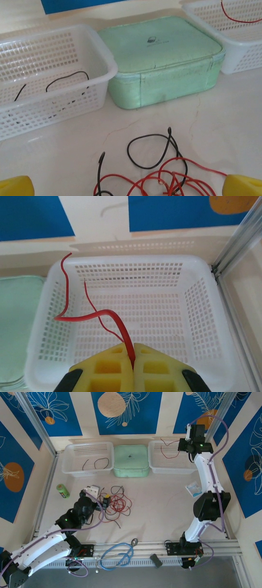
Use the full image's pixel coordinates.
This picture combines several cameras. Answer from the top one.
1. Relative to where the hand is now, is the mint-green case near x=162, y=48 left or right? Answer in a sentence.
In the photo, the mint-green case near x=162, y=48 is found to the right of the gripper.
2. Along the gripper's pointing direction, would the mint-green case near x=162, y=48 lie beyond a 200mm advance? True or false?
True.
